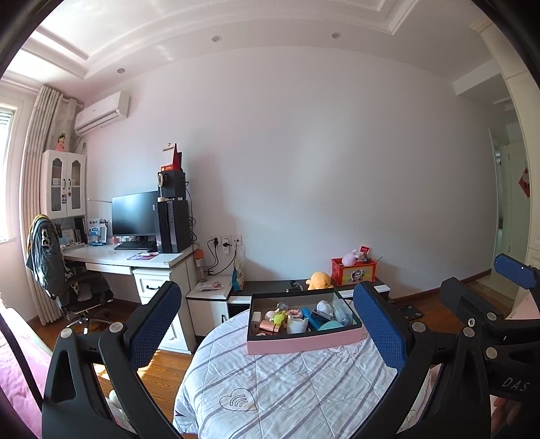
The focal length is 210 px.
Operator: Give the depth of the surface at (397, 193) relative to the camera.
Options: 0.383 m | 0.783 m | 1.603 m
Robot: 1.603 m
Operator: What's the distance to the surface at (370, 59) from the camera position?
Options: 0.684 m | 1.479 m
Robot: 1.479 m
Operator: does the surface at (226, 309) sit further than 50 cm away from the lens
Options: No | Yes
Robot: Yes
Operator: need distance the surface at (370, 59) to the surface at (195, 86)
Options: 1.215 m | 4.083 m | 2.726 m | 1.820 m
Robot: 1.820 m
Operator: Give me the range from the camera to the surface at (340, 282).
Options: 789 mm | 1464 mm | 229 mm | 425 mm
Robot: 1464 mm
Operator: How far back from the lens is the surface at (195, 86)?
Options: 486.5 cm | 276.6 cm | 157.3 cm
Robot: 157.3 cm
